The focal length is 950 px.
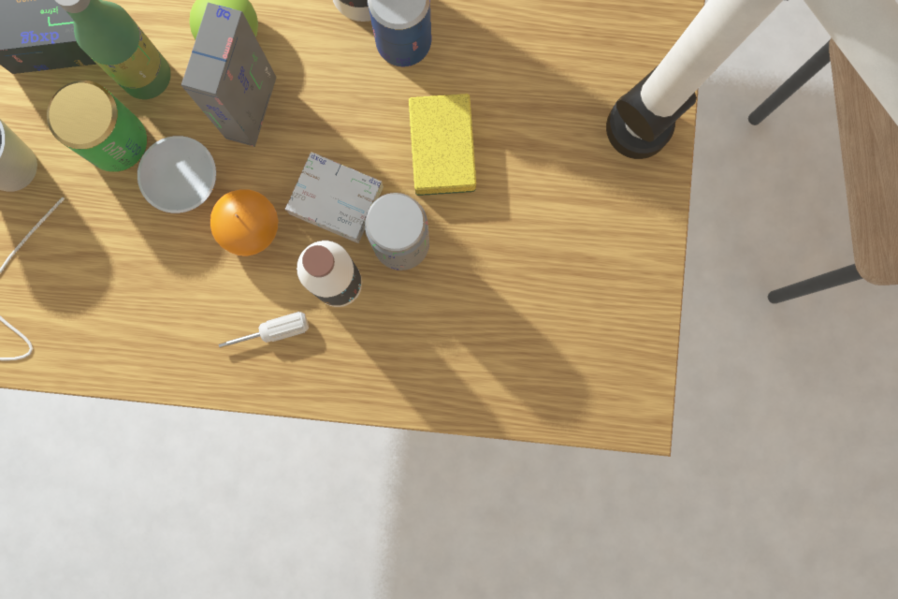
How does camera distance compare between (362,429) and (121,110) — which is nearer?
(121,110)

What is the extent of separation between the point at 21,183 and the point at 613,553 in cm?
133.0

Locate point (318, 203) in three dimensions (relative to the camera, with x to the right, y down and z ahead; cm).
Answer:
(-14.7, -10.8, 106.8)

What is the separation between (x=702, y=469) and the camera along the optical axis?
1.93 m

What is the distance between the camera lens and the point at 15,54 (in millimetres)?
1059

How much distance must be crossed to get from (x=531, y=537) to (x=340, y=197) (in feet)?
3.52

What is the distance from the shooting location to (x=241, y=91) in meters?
0.99

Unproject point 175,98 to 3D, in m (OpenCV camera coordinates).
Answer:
(-0.320, -0.235, 1.111)

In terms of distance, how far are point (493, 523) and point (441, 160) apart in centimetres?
104.7

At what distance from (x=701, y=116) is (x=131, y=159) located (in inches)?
51.50

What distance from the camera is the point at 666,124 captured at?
1.00m

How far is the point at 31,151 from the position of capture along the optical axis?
42.98 inches

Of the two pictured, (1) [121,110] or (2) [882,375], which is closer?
(1) [121,110]

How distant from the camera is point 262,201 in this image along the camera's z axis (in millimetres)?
1043

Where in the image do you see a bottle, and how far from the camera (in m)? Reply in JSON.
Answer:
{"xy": [119, 47], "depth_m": 0.970}

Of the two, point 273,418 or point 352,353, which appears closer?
point 352,353

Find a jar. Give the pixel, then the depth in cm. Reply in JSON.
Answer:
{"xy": [398, 231], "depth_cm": 96.0}

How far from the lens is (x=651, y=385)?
3.539 ft

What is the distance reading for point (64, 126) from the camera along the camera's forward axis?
994 mm
